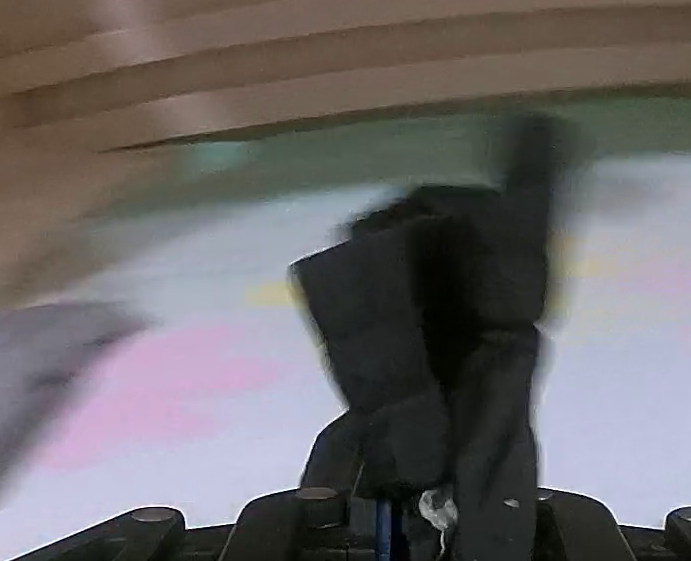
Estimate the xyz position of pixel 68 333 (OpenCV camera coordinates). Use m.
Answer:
(-0.263, 0.049, 0.670)

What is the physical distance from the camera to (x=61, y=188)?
43.11 inches

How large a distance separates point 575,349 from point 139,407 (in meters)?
0.358

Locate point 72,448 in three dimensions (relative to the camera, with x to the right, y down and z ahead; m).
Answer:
(-0.219, 0.131, 0.554)

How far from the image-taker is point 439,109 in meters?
1.261

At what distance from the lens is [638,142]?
104.8cm

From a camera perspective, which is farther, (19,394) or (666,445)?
(19,394)

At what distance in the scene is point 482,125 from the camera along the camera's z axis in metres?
1.203

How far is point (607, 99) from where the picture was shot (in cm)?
121.6

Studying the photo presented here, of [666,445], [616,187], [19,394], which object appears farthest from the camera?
[616,187]

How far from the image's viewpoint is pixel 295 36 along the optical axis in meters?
1.244

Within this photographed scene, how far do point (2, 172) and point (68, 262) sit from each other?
1.003 feet

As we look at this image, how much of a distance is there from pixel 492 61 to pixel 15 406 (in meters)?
0.960

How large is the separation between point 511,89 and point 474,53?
3.52 inches

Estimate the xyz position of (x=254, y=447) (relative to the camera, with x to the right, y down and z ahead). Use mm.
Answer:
(-66, 118, 521)

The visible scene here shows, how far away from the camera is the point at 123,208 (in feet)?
3.778

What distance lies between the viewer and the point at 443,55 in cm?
123.3

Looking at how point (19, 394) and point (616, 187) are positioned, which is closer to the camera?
point (19, 394)

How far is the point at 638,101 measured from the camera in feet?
3.914

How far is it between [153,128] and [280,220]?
0.466 metres

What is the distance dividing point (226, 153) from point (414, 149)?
0.347m

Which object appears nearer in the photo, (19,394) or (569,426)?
(569,426)

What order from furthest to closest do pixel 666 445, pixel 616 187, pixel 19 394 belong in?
1. pixel 616 187
2. pixel 19 394
3. pixel 666 445
